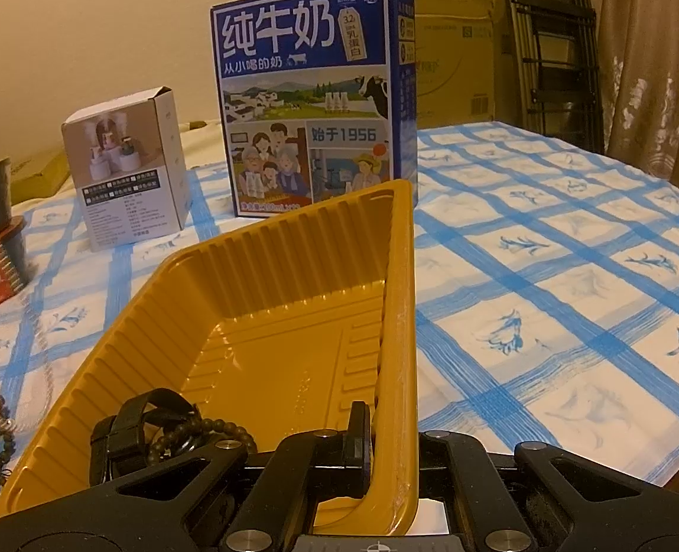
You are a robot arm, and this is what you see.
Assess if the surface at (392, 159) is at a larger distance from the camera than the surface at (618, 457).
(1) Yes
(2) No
(1) Yes
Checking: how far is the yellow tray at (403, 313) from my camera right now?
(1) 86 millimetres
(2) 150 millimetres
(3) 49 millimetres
(2) 150 millimetres
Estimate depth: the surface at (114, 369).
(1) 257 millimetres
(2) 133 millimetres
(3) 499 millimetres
(1) 257 millimetres
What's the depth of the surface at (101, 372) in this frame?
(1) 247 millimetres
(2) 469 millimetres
(1) 247 millimetres
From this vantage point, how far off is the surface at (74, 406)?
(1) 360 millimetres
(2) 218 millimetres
(2) 218 millimetres
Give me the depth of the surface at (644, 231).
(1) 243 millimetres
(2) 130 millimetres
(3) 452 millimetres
(3) 452 millimetres
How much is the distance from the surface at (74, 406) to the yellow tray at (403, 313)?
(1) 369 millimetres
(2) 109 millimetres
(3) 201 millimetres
(3) 201 millimetres
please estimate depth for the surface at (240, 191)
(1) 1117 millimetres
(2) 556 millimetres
(2) 556 millimetres
